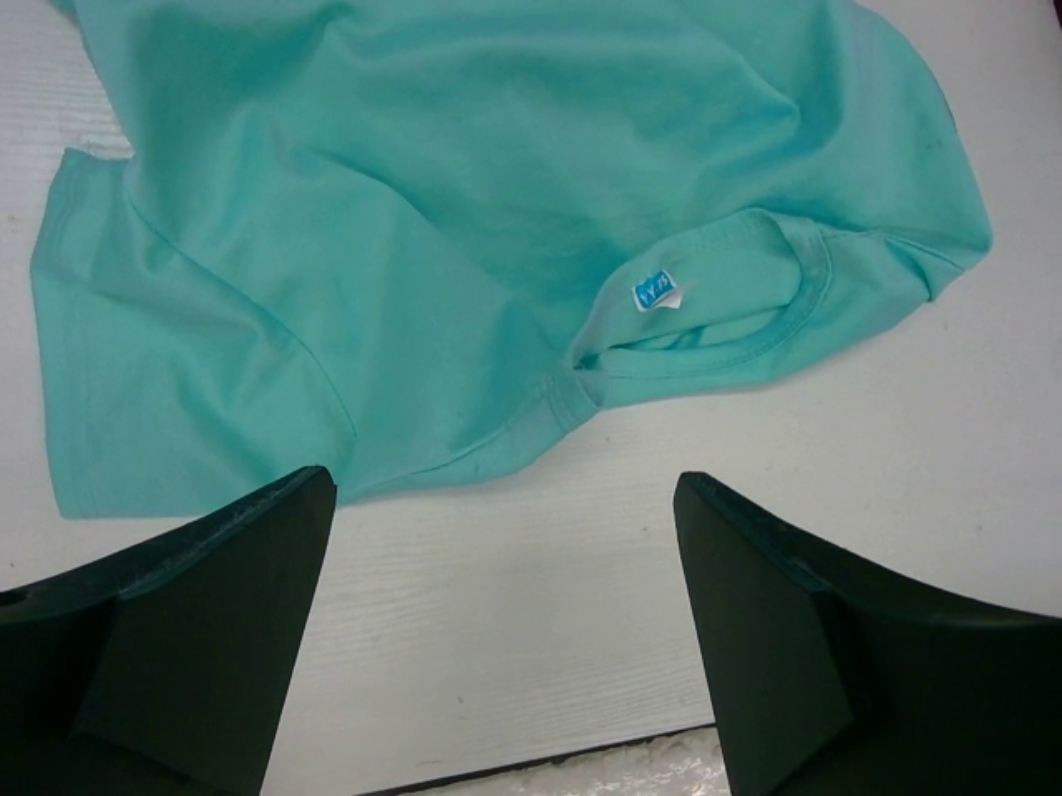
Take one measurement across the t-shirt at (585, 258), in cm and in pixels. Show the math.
True size ≈ 42.0 cm
Opposite edges: (32, 258), (979, 258)
Size in pixels = 979 − 32 = 947 px
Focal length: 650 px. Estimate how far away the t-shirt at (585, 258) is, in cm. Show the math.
Depth = focal length × true size ÷ size in pixels = 650 × 42.0 ÷ 947 = 28.8 cm
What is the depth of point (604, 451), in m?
0.339
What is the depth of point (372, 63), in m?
0.274
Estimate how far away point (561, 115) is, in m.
0.296
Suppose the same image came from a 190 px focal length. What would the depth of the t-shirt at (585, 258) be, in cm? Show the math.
Depth = focal length × true size ÷ size in pixels = 190 × 42.0 ÷ 947 = 8.4 cm
